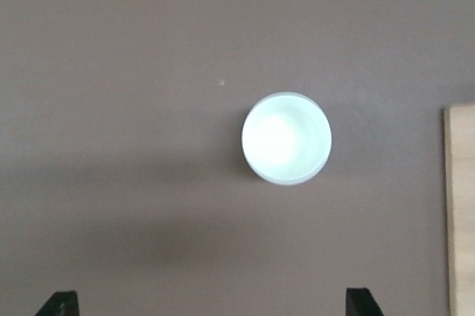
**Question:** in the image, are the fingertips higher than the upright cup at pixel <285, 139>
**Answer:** No.

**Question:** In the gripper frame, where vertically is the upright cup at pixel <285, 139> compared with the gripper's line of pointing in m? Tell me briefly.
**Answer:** 0.019 m up in the tool frame.

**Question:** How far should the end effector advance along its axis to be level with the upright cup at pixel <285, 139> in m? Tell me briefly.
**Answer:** About 0.296 m along the axis.

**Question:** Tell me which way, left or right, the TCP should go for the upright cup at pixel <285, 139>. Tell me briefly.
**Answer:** It's right for the upright cup at pixel <285, 139>.

